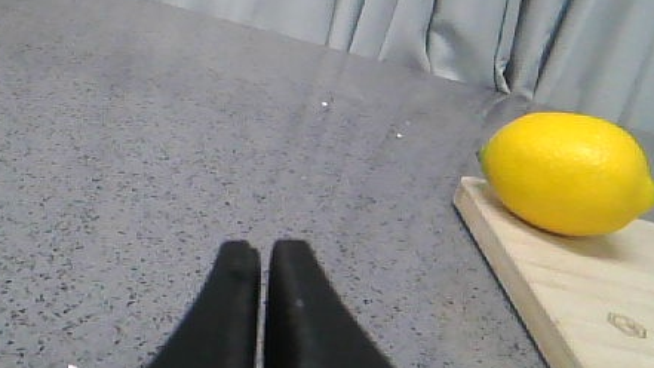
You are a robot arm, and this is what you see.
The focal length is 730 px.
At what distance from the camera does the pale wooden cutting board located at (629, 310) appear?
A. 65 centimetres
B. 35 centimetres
B
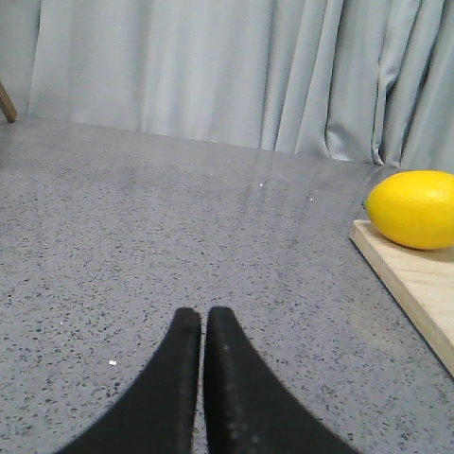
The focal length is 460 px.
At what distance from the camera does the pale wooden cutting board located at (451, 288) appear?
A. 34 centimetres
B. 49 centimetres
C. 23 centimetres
A
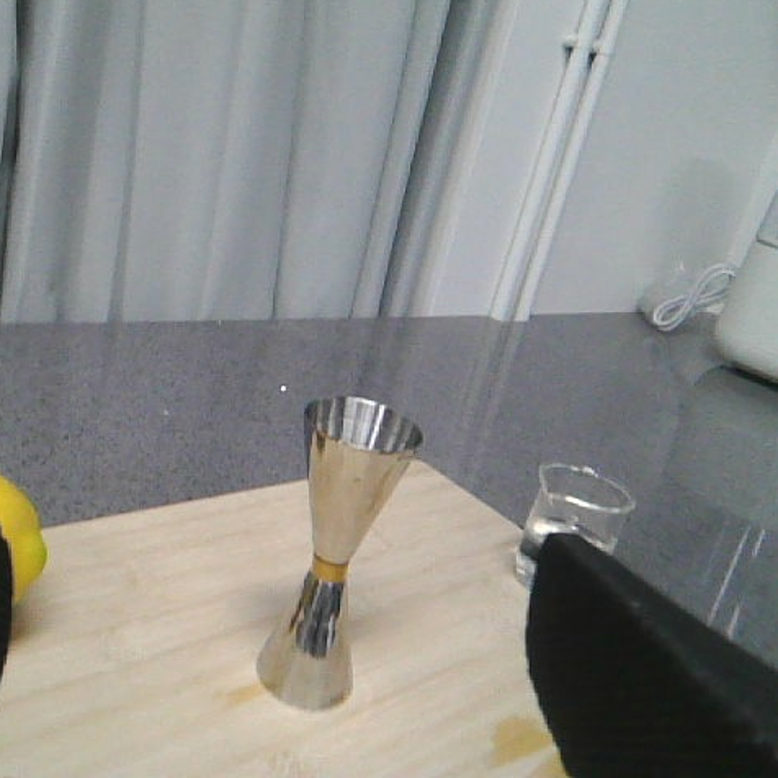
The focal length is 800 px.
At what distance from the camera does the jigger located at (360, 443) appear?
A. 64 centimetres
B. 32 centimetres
B
